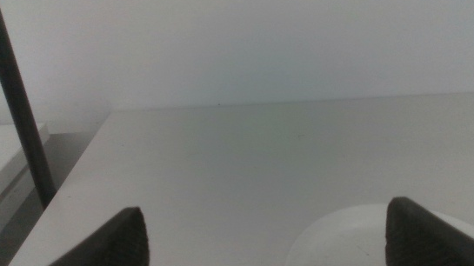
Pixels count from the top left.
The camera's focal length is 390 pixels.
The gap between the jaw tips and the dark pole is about 37.5 centimetres.
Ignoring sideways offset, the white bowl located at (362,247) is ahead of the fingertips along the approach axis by 17.9 centimetres.
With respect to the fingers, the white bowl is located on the right.
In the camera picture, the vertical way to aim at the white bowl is down.
